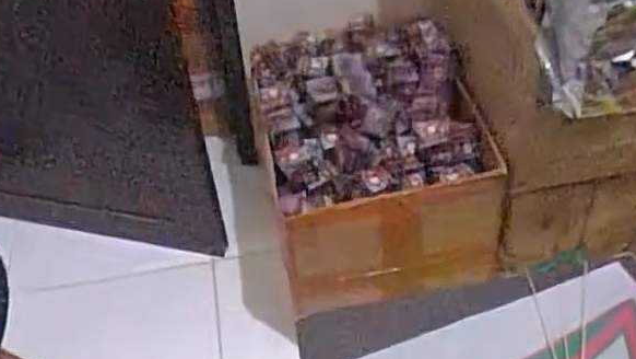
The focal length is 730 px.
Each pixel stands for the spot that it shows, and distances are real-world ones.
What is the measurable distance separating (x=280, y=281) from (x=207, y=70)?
0.582 m

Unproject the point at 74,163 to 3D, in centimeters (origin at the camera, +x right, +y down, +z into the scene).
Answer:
(-60.2, -3.9, 183.0)

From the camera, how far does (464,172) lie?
1.406 metres

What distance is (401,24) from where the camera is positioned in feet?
5.448

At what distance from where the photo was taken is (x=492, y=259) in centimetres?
145.2

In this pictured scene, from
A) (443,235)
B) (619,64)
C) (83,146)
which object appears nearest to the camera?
(619,64)

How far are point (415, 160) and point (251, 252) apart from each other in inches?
25.44

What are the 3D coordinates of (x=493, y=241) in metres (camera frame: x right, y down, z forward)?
(0.344, 0.121, 1.421)

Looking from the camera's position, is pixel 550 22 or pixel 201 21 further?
pixel 201 21

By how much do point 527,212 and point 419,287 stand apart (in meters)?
0.329

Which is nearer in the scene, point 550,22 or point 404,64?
point 550,22

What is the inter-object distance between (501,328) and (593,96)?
50.5 centimetres

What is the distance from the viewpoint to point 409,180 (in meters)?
1.399

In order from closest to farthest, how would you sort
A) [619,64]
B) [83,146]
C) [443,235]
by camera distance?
[619,64] → [443,235] → [83,146]

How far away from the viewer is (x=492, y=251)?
1.436 m

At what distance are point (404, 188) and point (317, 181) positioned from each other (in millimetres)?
178

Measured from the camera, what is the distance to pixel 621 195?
1507mm

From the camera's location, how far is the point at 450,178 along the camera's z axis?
4.628 ft

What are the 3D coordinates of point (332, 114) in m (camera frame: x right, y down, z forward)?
(0.031, -0.136, 1.530)

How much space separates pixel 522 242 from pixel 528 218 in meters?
0.070

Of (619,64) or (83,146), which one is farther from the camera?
(83,146)

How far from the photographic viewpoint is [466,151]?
141.7 centimetres

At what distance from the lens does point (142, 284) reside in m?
1.820
